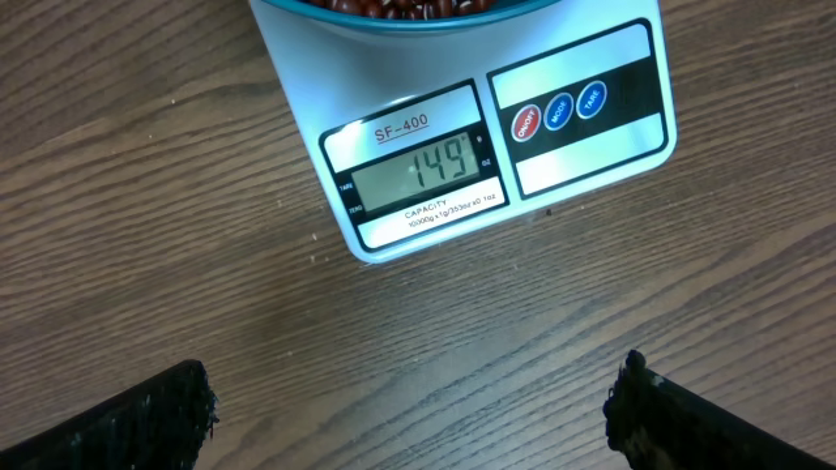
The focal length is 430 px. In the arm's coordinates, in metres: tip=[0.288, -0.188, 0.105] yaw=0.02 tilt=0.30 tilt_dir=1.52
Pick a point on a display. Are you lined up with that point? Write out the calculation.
Display: at (431, 167)
Where the gripper would land: (413, 268)
Gap right in the picture ≈ 0.007 m
Gap up in the picture ≈ 0.049 m
Picture right, in the arm's axes = (cos(yaw), sin(yaw)) = (cos(0.02), sin(0.02)) = (1.000, 0.020)
Picture up, in the arm's axes = (-sin(yaw), cos(yaw)) = (-0.020, 1.000)
Move = gap right * picture right + gap up * picture up = 0.007 * (1.000, 0.020) + 0.049 * (-0.020, 1.000) = (0.006, 0.049) m
New position = tip + move = (0.288, -0.188) + (0.006, 0.049) = (0.294, -0.139) m
Distance to move = sqrt(0.006^2 + 0.049^2) = 0.049 m
Lined up (within 0.02 m)? 0.049 >= 0.02, so no
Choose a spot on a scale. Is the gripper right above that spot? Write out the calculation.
Scale: at (468, 124)
Where the gripper would land: (413, 268)
Gap right in the picture ≈ 0.022 m
Gap up in the picture ≈ 0.067 m
Picture right, in the arm's axes = (cos(yaw), sin(yaw)) = (cos(0.02), sin(0.02)) = (1.000, 0.020)
Picture up, in the arm's axes = (-sin(yaw), cos(yaw)) = (-0.020, 1.000)
Move = gap right * picture right + gap up * picture up = 0.022 * (1.000, 0.020) + 0.067 * (-0.020, 1.000) = (0.021, 0.067) m
New position = tip + move = (0.288, -0.188) + (0.021, 0.067) = (0.309, -0.121) m
Distance to move = sqrt(0.021^2 + 0.067^2) = 0.070 m
Lined up (within 0.02 m)? 0.070 >= 0.02, so no
